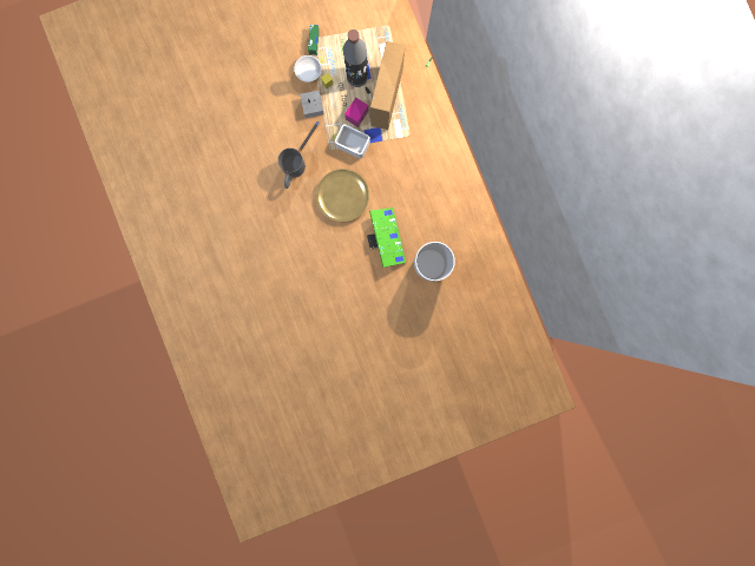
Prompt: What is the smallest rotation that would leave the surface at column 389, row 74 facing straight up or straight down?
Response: Around 1°.

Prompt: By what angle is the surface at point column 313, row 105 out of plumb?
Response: Around 87°.

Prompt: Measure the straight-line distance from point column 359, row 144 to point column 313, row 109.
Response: Around 0.169 m.

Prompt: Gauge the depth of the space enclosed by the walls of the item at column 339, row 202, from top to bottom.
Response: Around 0.011 m.

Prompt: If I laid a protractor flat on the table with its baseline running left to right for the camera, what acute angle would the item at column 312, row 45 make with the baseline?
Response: Around 85°.

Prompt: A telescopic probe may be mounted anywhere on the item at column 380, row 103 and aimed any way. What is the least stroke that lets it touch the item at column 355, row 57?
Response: Around 0.044 m.

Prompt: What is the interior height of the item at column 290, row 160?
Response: Around 0.053 m.

